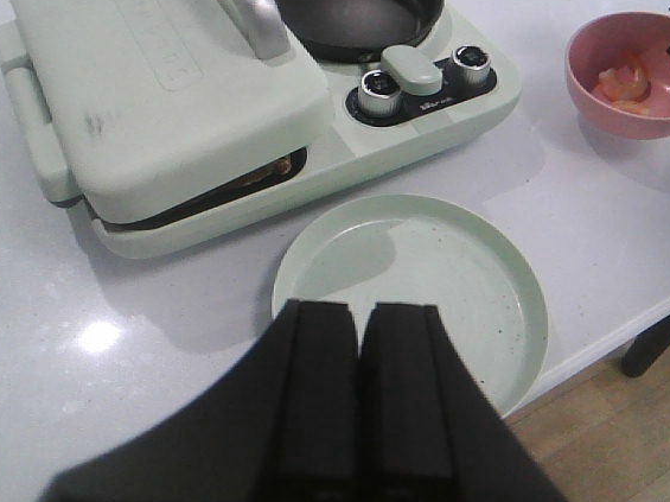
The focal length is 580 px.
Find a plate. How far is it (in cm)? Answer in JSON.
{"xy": [410, 249], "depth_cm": 43.7}
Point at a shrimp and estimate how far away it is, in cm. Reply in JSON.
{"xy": [616, 89], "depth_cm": 54.9}
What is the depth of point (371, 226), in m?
0.446
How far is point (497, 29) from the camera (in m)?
0.631
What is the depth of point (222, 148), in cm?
35.1
